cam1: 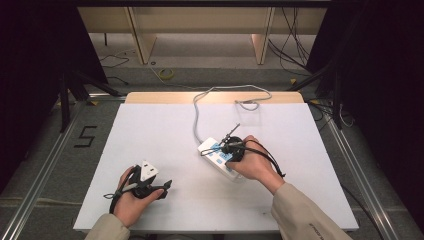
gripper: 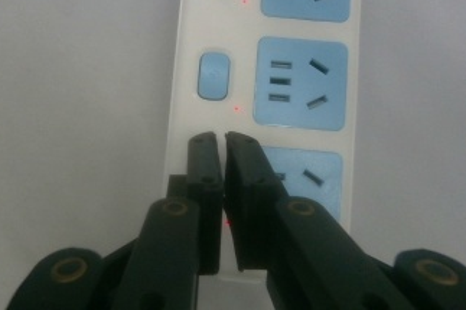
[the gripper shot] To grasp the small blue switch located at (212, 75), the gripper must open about 0.5 inches.
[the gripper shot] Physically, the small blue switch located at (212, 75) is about 0.7 inches in length.
